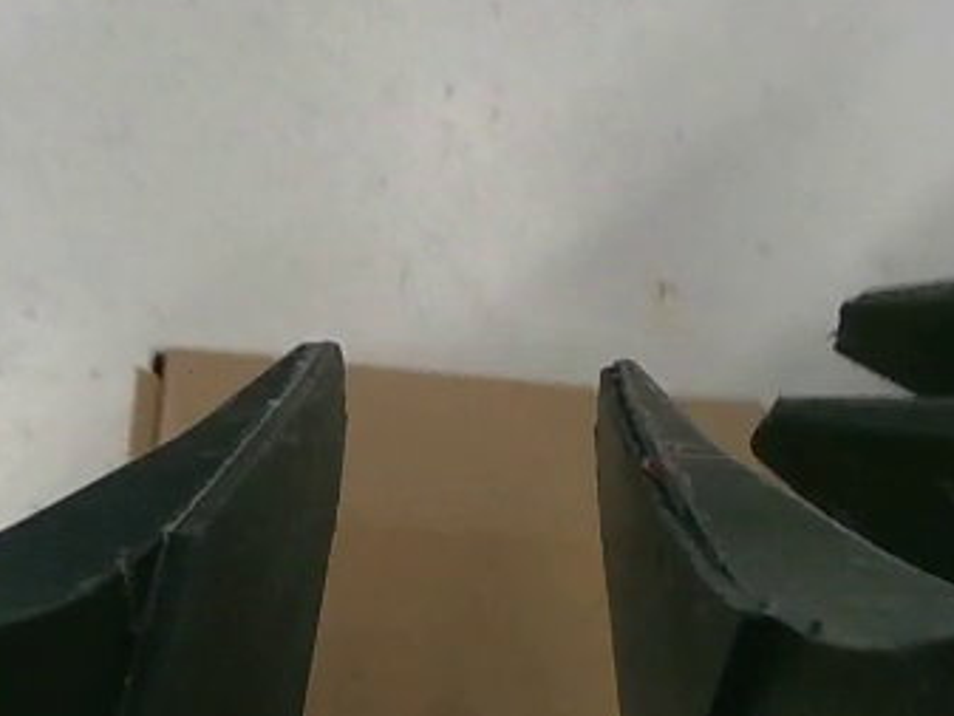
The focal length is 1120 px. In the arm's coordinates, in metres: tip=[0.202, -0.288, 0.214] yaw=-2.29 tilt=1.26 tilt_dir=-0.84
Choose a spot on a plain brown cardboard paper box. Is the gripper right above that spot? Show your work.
Plain brown cardboard paper box: at (437, 491)
Going straight down, the gripper lands at: (244, 521)
Offset right in the image ≈ 0.044 m
Offset up in the image ≈ 0.007 m
Image right, in the arm's axes = (cos(yaw), sin(yaw)) = (cos(-2.29), sin(-2.29)) = (-0.659, -0.752)
Image up, in the arm's axes = (-sin(yaw), cos(yaw)) = (0.752, -0.659)
Move = offset right * image right + offset up * image up = 0.044 * (-0.659, -0.752) + 0.007 * (0.752, -0.659) = (-0.024, -0.038) m
Goal = tip + move = (0.202, -0.288) + (-0.024, -0.038) = (0.178, -0.326) m
Distance to move = sqrt((-0.024)^2 + (-0.038)^2) = 0.045 m
Lined up (within 0.02 m)? 0.045 >= 0.02, so no
